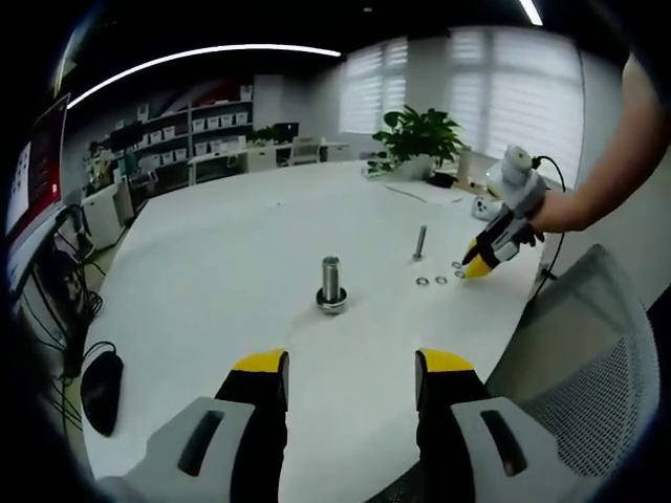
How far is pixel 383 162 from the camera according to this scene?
2.866 feet

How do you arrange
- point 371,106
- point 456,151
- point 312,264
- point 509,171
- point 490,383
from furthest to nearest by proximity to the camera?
point 371,106, point 456,151, point 312,264, point 509,171, point 490,383

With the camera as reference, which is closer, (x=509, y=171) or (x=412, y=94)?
(x=509, y=171)

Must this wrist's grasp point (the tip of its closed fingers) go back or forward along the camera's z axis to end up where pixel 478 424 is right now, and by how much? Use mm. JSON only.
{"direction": "back", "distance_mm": 80}

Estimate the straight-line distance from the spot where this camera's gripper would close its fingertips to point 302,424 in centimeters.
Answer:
9.9

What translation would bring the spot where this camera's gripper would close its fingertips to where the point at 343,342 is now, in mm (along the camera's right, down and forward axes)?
(-3, 42, 98)

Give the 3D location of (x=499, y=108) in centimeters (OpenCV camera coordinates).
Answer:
(159.7, -155.5, 155.5)

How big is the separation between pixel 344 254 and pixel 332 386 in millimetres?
229

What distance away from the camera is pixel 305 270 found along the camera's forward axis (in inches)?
12.87

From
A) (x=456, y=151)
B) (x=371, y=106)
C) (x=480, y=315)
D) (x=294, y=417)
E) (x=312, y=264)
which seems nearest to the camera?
(x=294, y=417)

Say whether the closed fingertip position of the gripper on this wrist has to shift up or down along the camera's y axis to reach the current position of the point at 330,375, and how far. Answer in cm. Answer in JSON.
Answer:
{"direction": "down", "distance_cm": 6.4}

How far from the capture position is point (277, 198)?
0.623 m

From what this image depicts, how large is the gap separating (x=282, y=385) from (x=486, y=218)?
0.676 metres

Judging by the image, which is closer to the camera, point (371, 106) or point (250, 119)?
point (371, 106)

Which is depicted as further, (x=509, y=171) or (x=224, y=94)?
(x=224, y=94)

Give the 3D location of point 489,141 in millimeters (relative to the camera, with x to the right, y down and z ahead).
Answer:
(1514, -1222, 1821)

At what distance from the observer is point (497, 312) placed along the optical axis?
0.257 metres

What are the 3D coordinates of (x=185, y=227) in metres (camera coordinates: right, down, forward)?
(-0.409, -0.068, 0.441)

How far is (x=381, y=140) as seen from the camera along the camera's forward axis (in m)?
0.891

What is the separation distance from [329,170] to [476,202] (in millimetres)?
704

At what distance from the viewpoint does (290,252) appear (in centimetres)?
37.2

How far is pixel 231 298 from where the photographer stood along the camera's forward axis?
265 mm

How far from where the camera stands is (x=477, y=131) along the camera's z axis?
6.185ft

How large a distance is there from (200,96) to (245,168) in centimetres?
313.6

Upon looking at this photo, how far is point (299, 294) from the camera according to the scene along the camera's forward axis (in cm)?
28.2

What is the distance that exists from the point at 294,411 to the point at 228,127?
557.0 cm

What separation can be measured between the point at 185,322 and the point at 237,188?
0.662 meters
